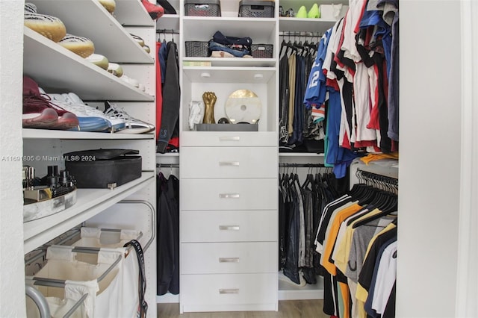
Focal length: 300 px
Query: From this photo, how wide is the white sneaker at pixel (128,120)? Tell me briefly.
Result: My estimate is 0.10 meters.
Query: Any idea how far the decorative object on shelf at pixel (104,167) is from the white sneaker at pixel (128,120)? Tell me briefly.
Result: About 0.28 meters.
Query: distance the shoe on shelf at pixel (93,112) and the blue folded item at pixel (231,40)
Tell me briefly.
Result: About 1.22 meters, straight-line.
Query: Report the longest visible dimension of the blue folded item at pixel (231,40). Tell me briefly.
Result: Approximately 0.28 meters.
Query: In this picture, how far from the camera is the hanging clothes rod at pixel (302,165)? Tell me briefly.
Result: Maybe 2.20 meters.
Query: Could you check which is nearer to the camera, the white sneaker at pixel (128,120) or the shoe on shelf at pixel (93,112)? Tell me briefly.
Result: The shoe on shelf.
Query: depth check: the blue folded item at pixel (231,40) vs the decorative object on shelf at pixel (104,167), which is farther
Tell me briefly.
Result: The more distant is the blue folded item.
